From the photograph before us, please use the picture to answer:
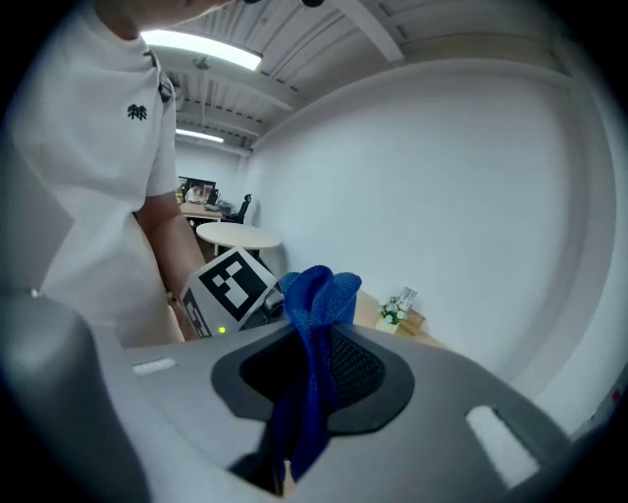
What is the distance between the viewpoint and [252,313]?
135mm

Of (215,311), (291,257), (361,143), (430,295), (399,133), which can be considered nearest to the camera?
(215,311)

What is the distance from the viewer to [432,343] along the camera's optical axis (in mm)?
611

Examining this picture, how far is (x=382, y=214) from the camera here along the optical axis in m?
0.940

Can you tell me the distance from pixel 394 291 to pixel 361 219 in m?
0.551

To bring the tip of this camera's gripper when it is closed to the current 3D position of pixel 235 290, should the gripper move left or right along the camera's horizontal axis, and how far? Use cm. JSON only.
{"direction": "left", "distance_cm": 6.9}

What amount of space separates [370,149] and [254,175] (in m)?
2.569

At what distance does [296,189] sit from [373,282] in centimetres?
129.8

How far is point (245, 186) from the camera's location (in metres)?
3.139

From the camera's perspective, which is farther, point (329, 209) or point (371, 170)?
point (329, 209)

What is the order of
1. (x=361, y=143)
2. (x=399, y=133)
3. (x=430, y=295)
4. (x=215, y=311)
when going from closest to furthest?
(x=215, y=311) → (x=430, y=295) → (x=399, y=133) → (x=361, y=143)

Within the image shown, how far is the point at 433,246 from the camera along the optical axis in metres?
0.703

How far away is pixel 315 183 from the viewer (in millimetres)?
1432

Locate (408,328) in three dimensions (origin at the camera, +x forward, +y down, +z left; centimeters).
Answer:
(68.2, 46.0, -52.1)

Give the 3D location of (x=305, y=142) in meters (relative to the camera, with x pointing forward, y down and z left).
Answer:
(1.579, -1.247, 0.114)

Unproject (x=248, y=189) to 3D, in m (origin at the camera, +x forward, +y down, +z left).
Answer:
(2.982, -1.253, 1.460)

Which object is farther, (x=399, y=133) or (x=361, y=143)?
(x=361, y=143)

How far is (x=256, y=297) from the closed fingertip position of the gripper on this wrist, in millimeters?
67

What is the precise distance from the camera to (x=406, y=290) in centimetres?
76.6

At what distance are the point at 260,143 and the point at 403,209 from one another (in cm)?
313.6

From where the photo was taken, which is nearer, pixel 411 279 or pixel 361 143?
pixel 411 279

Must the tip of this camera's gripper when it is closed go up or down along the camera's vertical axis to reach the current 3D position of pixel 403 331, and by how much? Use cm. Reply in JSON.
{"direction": "down", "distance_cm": 41.7}

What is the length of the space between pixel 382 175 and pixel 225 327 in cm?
113.9

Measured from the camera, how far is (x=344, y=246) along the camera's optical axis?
1171mm

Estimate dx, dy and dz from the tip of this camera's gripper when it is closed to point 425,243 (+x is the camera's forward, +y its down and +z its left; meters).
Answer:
(0.629, -0.070, -0.639)

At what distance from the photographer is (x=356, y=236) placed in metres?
1.090

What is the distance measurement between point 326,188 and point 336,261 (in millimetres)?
682
